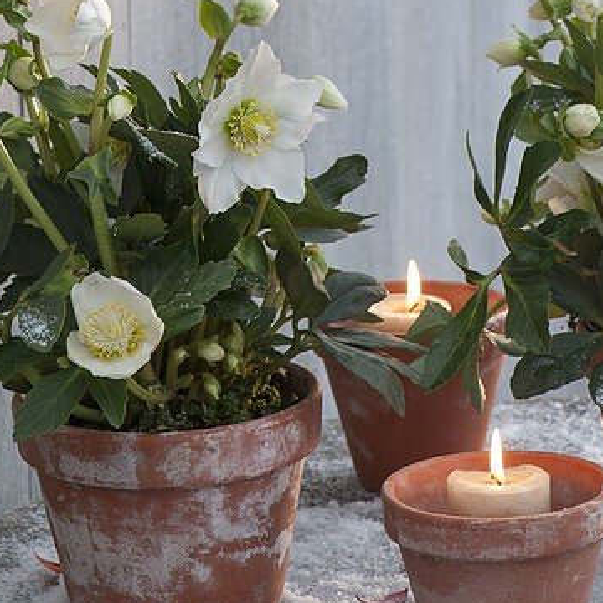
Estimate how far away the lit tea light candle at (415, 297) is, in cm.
250.8
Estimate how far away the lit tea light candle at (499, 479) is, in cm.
227.1
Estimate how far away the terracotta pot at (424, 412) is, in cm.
248.9
